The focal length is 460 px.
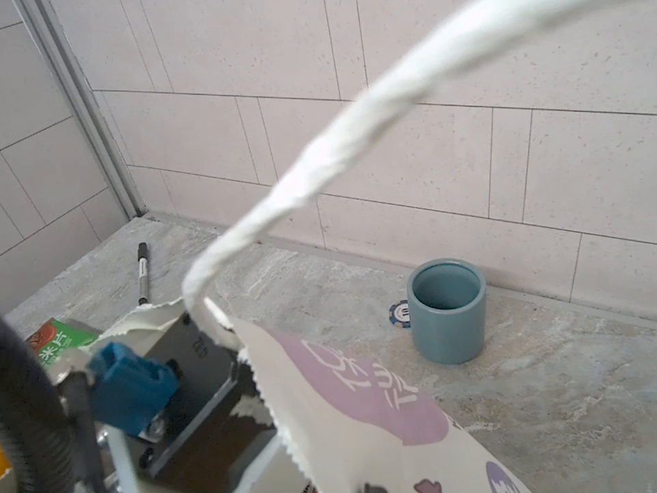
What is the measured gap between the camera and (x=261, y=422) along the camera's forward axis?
4.44 inches

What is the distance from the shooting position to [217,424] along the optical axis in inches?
4.35

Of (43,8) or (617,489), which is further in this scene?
(43,8)

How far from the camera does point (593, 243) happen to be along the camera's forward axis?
466mm

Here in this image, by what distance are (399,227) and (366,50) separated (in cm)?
20.9

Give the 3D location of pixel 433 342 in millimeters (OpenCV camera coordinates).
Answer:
(104, 90, 444)

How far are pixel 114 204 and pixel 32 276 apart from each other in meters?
0.169

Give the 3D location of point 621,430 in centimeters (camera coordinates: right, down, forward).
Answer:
(25.0, 14.7, 37.0)

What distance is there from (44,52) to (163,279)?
0.371 m

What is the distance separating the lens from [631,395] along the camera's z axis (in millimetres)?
392

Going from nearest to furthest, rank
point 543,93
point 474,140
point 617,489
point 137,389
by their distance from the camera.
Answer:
point 137,389
point 617,489
point 543,93
point 474,140

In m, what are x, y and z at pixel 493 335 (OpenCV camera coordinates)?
(0.176, 0.089, 0.473)

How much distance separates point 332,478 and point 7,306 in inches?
31.65

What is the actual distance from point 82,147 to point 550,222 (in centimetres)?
72.4

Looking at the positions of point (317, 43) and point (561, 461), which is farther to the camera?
point (317, 43)

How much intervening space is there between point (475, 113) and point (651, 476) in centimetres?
33.4

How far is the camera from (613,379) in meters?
0.408

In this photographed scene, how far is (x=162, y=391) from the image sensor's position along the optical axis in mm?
111

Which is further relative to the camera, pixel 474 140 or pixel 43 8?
pixel 43 8

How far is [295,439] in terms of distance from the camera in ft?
0.297

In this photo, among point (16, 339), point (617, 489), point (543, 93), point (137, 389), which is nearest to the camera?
point (16, 339)

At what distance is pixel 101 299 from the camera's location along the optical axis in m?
0.655

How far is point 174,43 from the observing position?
0.616 metres
